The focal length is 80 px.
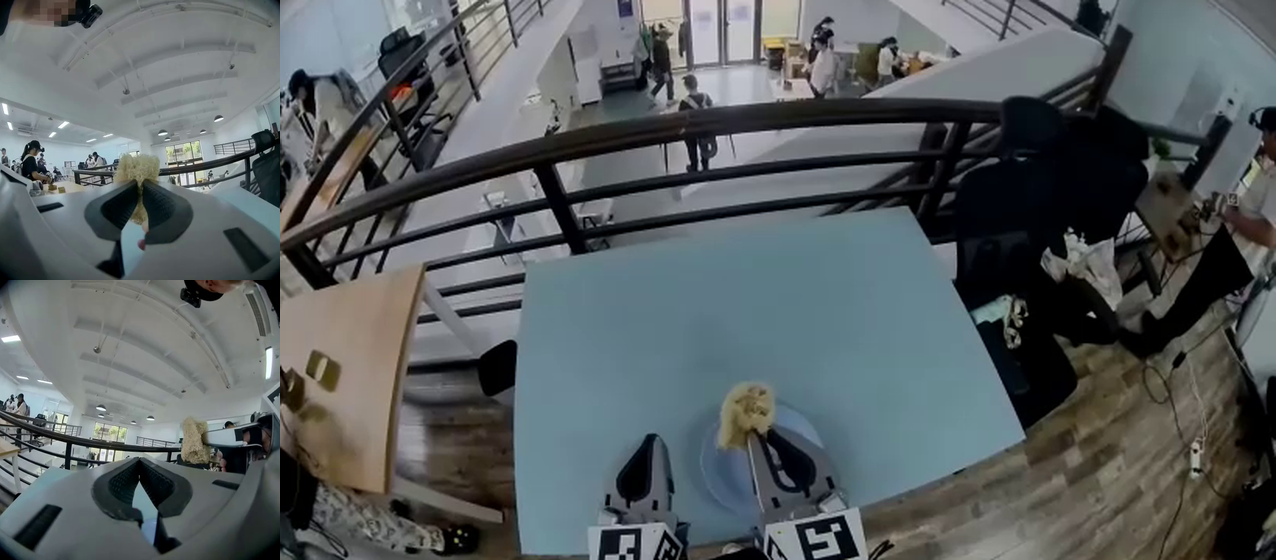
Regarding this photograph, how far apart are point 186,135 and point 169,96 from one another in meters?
3.650

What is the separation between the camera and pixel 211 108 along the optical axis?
176.13 inches

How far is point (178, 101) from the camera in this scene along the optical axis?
4.328m

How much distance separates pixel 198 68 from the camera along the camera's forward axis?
2.237 m

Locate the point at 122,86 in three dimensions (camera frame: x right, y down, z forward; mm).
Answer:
(-725, -2126, 2935)

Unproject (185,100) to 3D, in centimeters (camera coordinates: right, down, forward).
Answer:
(262.1, -229.9, 420.1)

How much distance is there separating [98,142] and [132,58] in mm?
5904

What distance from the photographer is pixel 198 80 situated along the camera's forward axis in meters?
2.755

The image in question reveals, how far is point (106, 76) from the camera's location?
2303mm

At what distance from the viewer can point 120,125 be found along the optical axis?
3897mm

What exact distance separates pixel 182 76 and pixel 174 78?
1.084 feet

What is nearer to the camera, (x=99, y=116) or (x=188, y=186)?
(x=188, y=186)

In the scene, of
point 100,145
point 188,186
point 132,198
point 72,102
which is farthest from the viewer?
point 100,145

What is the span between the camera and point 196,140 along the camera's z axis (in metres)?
5.717

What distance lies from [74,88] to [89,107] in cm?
72.7

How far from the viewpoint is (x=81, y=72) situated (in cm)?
179.9

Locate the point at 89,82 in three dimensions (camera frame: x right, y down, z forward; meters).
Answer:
(-1.723, -1.939, 2.243)

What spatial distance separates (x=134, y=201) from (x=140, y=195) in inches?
0.45

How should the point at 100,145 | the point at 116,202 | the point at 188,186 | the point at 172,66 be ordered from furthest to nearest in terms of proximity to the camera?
the point at 100,145 > the point at 172,66 > the point at 188,186 > the point at 116,202

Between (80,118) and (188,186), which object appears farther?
(80,118)

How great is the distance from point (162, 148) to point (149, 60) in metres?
5.775

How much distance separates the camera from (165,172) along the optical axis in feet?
3.018

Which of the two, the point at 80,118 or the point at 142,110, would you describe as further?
the point at 142,110
